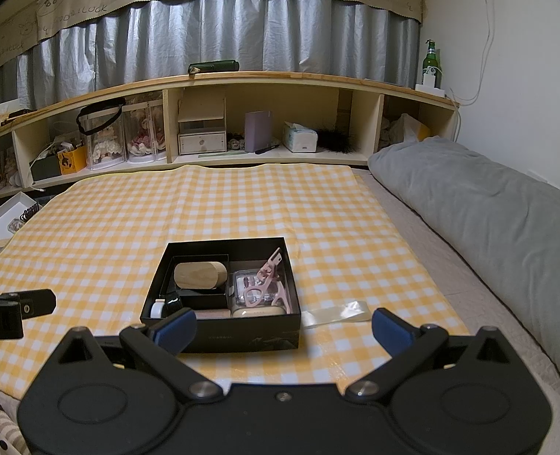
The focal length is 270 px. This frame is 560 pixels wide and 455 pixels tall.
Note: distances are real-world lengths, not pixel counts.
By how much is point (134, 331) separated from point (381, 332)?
0.322ft

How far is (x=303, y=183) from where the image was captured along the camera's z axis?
77.3 centimetres

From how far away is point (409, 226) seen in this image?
627 millimetres

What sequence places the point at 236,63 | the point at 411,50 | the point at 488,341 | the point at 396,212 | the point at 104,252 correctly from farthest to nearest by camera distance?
the point at 411,50 → the point at 236,63 → the point at 396,212 → the point at 104,252 → the point at 488,341

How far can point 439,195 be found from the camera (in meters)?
0.591

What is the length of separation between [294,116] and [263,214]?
590 mm

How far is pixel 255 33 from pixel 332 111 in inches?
18.28

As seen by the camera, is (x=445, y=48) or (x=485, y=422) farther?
(x=445, y=48)

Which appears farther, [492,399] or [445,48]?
[445,48]

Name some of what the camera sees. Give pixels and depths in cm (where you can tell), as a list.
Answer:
- clear wrapper (336,312)
- grey pillow (482,207): 49.0 cm

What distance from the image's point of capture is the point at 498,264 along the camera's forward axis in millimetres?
406

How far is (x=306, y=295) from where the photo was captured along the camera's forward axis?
1.391 ft

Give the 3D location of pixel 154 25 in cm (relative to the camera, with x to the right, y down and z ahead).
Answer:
(-50.5, -82.1, 79.8)

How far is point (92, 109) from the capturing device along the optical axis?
74.9 cm

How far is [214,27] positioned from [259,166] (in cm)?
65.0

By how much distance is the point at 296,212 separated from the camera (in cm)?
64.5

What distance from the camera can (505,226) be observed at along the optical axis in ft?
1.408

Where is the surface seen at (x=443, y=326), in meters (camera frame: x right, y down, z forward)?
(0.258, 0.152, 0.357)
